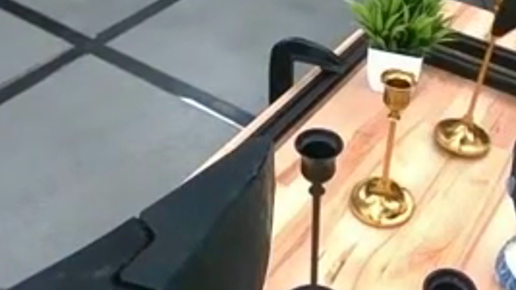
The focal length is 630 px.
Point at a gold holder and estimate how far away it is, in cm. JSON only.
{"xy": [381, 200], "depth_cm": 67.2}
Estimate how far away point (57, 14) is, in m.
2.674
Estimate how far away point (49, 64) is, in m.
2.356
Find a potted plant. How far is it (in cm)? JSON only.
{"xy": [399, 8], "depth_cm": 76.8}
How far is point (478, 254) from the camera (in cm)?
63.4
